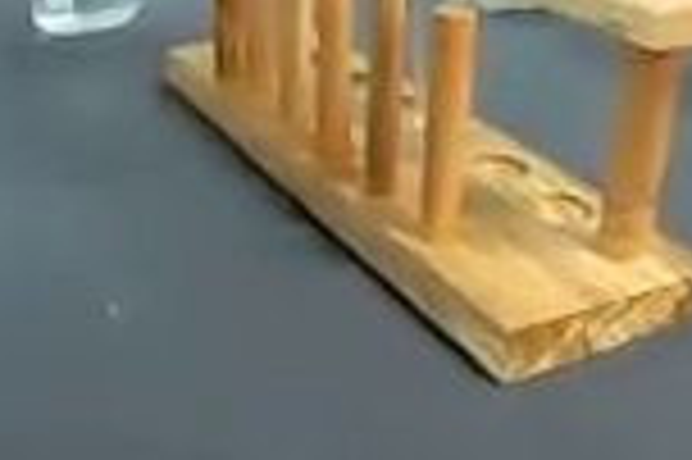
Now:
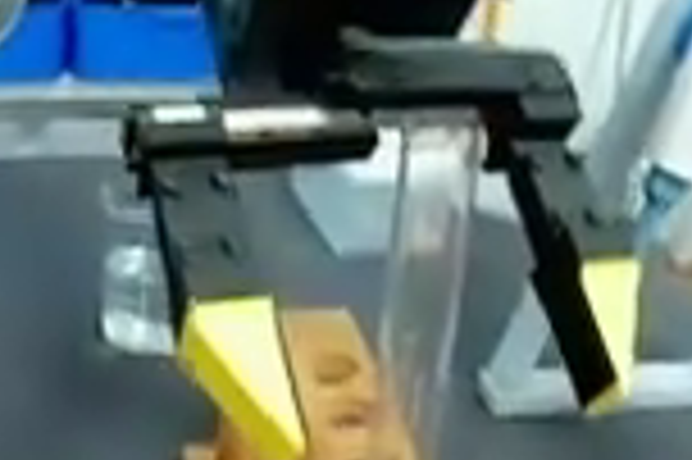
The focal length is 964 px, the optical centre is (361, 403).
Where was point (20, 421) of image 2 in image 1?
out of view
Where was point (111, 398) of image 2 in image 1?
[69, 59]
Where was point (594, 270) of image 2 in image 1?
out of view
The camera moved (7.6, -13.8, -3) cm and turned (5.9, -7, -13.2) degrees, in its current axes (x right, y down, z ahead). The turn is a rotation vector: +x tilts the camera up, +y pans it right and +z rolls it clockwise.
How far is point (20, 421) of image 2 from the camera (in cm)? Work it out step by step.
Match in image 1: out of view, so can't triangulate
Estimated depth ~ 45.4 cm
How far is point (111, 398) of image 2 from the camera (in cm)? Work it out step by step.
Match in image 1: (69, 59)
Lens distortion: too large to triangulate
Estimated depth ~ 48.2 cm
